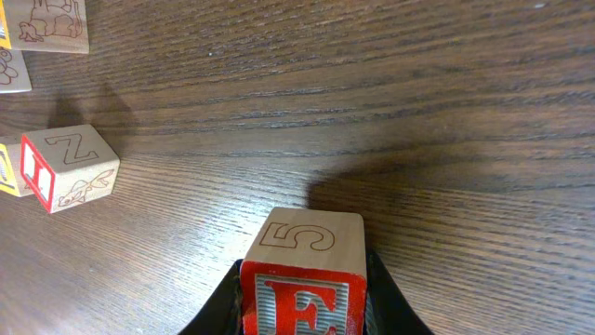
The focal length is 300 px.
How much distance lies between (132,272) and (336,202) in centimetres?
15.3

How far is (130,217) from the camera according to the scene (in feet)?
0.554

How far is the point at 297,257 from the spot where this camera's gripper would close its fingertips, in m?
0.024

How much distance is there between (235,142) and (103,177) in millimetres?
90

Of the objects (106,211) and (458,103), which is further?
(106,211)

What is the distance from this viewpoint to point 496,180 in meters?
0.075

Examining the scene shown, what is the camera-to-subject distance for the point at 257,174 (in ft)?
0.374

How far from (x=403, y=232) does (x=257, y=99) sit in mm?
64

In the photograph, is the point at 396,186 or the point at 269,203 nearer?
the point at 396,186

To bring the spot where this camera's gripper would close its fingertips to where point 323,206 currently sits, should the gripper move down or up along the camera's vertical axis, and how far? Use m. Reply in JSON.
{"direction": "up", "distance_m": 0.021}

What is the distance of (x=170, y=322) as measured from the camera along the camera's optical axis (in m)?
0.178

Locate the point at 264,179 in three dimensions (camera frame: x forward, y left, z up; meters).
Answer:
(0.113, 0.013, -0.004)

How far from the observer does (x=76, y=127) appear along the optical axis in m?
0.157

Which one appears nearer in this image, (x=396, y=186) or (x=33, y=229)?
(x=396, y=186)

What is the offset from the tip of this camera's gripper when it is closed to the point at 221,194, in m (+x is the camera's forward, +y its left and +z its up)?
(0.031, 0.031, 0.022)

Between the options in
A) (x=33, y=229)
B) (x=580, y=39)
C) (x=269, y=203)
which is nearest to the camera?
(x=580, y=39)

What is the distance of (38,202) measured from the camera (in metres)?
0.235

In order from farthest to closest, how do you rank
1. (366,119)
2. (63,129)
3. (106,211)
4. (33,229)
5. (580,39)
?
(33,229) > (106,211) > (63,129) > (366,119) > (580,39)

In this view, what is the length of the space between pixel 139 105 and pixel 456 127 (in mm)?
131

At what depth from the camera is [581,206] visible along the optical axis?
0.068m

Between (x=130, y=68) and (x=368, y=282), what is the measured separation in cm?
13.3

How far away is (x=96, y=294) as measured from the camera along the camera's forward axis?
22.4 centimetres

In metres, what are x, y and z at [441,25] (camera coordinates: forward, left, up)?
(0.072, -0.035, 0.034)

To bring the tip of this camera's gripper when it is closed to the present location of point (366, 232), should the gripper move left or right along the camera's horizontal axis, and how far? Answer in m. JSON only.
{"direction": "right", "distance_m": 0.023}

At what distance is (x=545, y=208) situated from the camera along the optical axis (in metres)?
0.071

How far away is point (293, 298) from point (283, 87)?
63mm

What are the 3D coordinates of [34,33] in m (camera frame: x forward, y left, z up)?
(0.128, 0.113, 0.058)
